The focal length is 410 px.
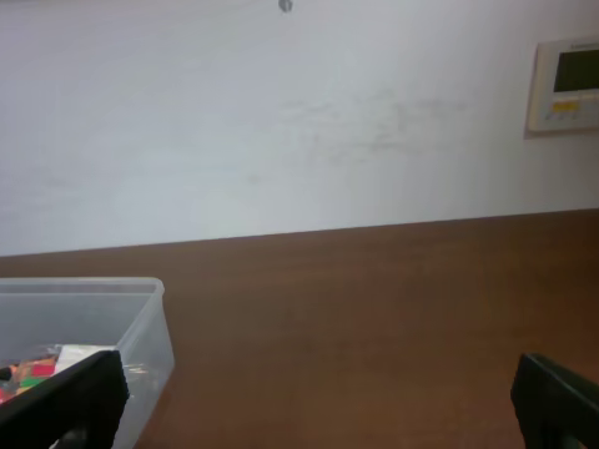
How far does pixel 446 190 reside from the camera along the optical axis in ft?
2.108

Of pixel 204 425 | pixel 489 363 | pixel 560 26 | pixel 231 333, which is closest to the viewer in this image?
pixel 204 425

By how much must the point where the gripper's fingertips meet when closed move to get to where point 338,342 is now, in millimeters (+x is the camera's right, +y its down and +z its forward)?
(39, 92, 338)

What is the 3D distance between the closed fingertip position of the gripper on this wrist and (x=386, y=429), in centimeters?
28.3

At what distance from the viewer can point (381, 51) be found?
1.827ft

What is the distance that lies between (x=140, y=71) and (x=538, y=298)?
0.599 meters

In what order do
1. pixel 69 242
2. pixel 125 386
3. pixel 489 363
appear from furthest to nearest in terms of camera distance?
pixel 69 242
pixel 489 363
pixel 125 386

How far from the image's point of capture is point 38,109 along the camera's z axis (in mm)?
603

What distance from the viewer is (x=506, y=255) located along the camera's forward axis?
0.550 meters

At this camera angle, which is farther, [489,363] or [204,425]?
[489,363]

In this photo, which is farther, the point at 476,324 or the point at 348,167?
the point at 348,167

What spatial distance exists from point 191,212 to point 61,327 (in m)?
0.277

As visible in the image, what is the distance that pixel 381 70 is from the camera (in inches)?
22.34

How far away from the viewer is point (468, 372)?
37.7 cm

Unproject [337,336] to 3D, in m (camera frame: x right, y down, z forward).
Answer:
(0.042, 0.122, 0.441)

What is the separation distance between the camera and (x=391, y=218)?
66.7cm

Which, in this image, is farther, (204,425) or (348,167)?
(348,167)

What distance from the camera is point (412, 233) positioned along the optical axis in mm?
634

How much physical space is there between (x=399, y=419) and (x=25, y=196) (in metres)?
0.653

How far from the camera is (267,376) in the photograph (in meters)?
0.402

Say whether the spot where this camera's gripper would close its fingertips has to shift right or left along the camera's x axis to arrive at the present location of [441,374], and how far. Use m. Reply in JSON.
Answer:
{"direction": "right", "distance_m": 0.131}

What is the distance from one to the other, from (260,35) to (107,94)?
23.7 cm

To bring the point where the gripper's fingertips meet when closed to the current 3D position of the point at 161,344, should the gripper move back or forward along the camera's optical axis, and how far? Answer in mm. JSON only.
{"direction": "forward", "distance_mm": 296}

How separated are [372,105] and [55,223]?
1.802 ft

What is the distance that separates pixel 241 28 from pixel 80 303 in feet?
1.306

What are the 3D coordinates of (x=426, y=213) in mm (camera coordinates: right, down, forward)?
(210, -18, 661)

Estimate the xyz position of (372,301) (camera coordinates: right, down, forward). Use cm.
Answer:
(9.0, 9.4, 49.2)
